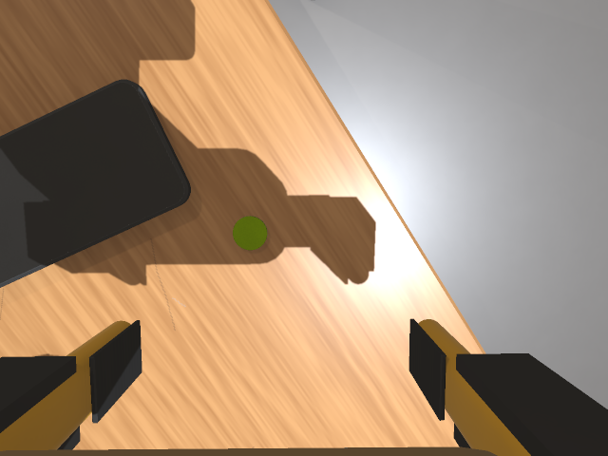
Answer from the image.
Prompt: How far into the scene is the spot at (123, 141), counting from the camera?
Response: About 21.2 centimeters

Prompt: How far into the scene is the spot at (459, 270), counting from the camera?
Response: About 89.1 centimeters

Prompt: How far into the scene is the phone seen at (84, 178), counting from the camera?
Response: About 21.5 centimeters

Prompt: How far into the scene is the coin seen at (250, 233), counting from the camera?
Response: About 22.6 centimeters

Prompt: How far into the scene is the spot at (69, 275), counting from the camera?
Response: About 23.1 centimeters

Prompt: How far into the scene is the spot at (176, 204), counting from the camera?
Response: About 21.8 centimeters

